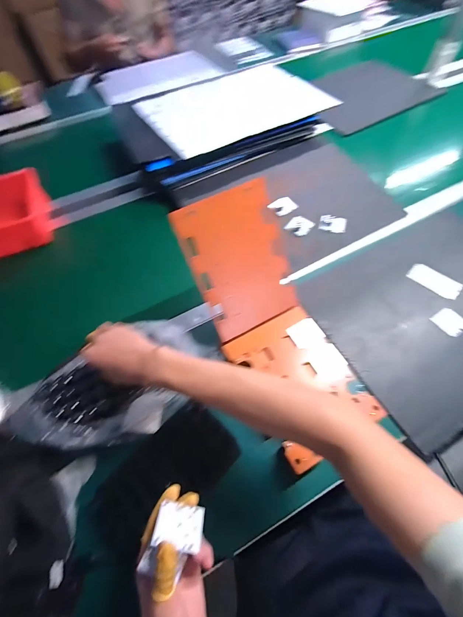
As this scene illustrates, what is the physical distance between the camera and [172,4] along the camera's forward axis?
1.648m

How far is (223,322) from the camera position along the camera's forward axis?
0.499 metres

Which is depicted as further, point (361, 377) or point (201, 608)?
point (361, 377)

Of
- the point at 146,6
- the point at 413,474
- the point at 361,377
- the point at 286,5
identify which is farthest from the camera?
the point at 286,5

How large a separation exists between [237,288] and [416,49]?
1194 mm

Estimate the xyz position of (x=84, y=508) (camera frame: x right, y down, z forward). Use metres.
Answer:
(-0.213, 0.290, 0.404)

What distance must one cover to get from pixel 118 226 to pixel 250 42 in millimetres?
1061

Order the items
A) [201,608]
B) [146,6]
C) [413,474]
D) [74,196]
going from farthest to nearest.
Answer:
[146,6], [74,196], [201,608], [413,474]

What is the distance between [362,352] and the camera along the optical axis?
53.5 centimetres

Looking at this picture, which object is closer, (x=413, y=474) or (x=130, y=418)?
(x=413, y=474)

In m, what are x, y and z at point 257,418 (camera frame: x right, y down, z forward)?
(0.029, 0.125, 0.316)

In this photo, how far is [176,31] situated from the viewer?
171.3cm

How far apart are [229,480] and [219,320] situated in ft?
0.821

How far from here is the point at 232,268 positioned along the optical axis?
1.585 feet

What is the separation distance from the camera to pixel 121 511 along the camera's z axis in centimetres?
39.7

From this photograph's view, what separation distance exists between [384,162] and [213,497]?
134.6cm

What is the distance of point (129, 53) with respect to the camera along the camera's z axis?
3.869 ft

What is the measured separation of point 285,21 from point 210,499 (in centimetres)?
259.4

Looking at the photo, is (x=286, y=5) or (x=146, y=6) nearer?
(x=146, y=6)

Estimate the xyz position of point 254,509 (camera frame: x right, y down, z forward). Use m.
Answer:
(0.033, 0.296, 0.410)

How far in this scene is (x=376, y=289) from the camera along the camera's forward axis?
0.587m

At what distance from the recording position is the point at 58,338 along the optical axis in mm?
842

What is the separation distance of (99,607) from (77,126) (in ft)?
4.598
